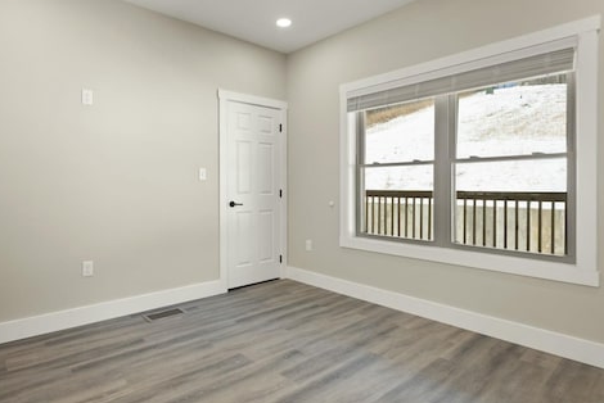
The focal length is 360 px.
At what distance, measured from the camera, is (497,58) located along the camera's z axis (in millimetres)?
2967

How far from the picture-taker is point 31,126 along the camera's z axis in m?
2.74

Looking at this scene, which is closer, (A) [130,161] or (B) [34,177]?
(B) [34,177]

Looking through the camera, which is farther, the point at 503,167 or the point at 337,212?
the point at 337,212

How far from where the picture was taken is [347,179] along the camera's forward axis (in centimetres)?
409

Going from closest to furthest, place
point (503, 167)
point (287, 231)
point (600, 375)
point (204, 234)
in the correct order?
point (600, 375) < point (503, 167) < point (204, 234) < point (287, 231)

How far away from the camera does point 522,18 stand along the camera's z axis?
2.85 m

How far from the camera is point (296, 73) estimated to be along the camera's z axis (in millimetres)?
4585

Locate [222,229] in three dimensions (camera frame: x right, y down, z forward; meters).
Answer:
(-0.91, 0.31, 4.06)

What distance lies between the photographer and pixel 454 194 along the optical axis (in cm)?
339

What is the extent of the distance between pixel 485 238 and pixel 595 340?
1.07 metres

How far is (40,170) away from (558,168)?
4064 mm

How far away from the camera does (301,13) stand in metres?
3.57

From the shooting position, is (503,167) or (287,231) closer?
(503,167)

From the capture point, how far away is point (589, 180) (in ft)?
8.56

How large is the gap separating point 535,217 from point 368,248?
1482 millimetres

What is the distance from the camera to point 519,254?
2.99m

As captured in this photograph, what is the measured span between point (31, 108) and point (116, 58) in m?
0.87

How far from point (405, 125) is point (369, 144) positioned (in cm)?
45

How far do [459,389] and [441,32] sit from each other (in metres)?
2.83

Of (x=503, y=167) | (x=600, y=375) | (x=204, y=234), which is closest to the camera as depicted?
(x=600, y=375)

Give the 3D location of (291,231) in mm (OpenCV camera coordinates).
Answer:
(-163, 390, 4729)

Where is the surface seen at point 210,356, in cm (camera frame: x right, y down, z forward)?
(-66, 110, 256)
